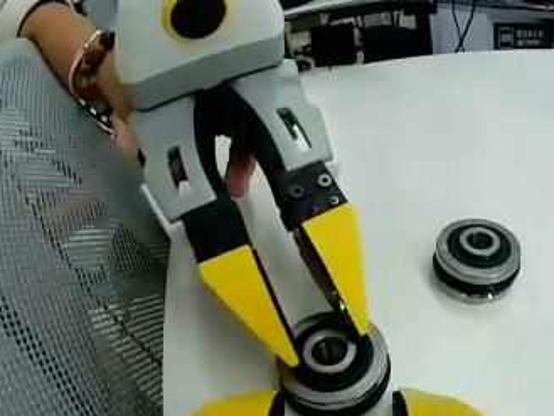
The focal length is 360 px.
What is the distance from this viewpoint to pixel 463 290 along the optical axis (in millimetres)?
139

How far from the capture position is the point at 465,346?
12.5 centimetres

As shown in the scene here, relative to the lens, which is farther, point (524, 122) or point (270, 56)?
point (524, 122)

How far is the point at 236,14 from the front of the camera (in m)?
0.132

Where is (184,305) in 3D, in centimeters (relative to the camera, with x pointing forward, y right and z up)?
(18.7, -5.2, -5.3)

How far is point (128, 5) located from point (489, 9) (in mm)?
2103

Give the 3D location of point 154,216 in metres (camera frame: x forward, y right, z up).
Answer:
(0.261, -0.094, -0.006)

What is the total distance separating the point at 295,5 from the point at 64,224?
2.339 feet

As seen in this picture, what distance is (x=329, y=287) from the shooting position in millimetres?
128

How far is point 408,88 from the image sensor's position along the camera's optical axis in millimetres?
403

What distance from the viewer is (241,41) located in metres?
0.142

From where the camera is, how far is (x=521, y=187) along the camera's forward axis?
7.87 inches

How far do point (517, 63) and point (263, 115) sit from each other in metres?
0.533

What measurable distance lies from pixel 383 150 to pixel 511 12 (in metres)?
2.021

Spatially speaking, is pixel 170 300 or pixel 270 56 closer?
pixel 270 56

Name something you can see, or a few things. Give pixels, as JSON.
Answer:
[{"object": "rubber ring", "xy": [374, 376]}]

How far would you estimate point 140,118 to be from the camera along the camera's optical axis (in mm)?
155

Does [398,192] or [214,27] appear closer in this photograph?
[214,27]
